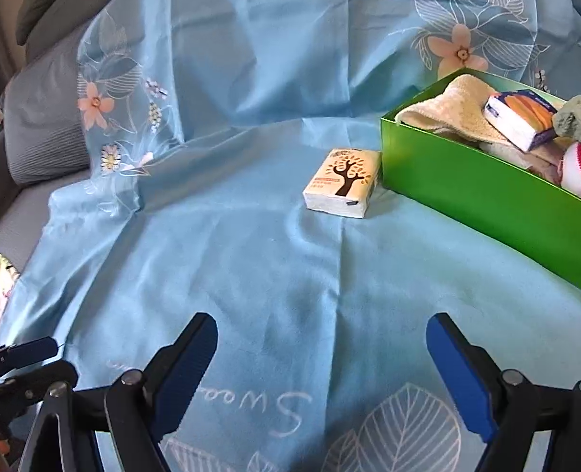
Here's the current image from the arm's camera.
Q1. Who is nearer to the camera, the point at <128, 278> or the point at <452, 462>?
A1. the point at <452, 462>

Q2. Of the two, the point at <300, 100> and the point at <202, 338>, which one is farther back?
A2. the point at <300, 100>

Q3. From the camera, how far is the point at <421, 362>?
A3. approx. 0.150 m

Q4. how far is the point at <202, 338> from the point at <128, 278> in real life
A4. approx. 0.216 m

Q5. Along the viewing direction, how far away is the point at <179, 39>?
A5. approx. 0.338 m

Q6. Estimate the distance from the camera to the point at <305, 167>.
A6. approx. 0.315 m

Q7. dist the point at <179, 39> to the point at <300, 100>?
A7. approx. 0.212 m

